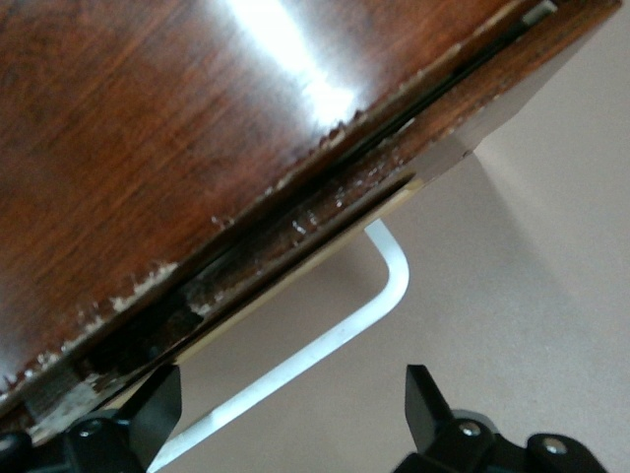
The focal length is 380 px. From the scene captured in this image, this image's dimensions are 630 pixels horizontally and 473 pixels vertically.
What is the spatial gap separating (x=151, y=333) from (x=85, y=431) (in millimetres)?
30

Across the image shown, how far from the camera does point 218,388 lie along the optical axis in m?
0.316

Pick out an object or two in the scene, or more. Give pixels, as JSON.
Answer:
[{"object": "handle", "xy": [325, 339]}]

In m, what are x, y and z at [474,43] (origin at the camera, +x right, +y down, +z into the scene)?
(0.036, -0.045, 0.086)

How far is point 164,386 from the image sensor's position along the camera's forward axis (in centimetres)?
13.4

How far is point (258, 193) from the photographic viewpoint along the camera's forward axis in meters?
0.090

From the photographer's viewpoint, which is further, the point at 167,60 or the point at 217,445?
the point at 217,445

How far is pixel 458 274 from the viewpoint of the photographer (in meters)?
0.284

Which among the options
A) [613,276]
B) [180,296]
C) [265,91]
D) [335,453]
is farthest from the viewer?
[335,453]

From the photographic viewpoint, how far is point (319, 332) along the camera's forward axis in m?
0.303

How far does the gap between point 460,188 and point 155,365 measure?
0.238 meters

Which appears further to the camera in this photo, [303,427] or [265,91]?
[303,427]

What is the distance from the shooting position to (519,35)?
94 mm

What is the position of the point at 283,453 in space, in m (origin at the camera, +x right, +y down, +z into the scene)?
(-0.028, 0.169, 0.302)

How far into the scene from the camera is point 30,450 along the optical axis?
99mm

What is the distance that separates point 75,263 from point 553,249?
0.290 m

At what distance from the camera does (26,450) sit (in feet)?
0.319

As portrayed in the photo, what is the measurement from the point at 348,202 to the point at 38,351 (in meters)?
0.091
